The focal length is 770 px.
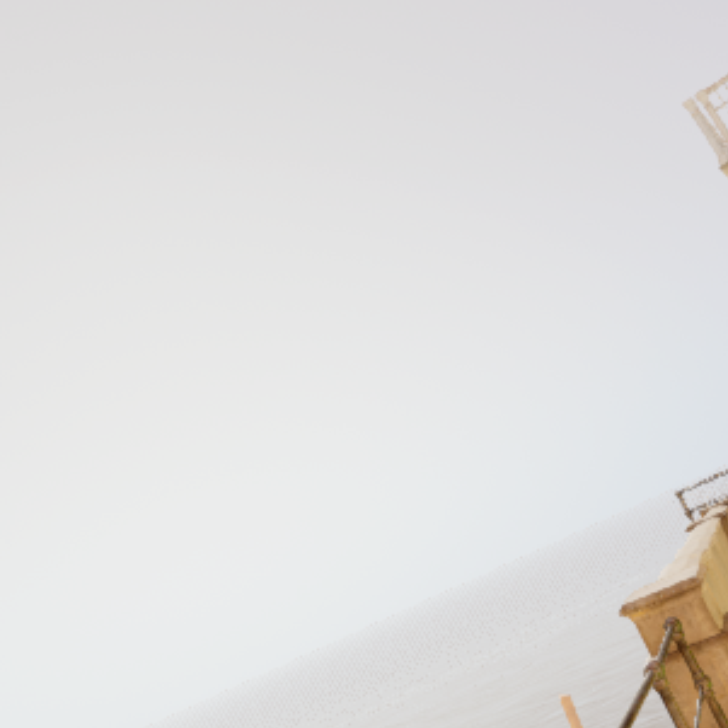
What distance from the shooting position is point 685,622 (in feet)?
15.2

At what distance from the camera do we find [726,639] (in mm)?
4465

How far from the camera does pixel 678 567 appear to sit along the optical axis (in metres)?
5.77

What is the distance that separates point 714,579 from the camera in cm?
626

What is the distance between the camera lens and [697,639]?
15.1 ft

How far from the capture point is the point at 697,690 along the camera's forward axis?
441cm
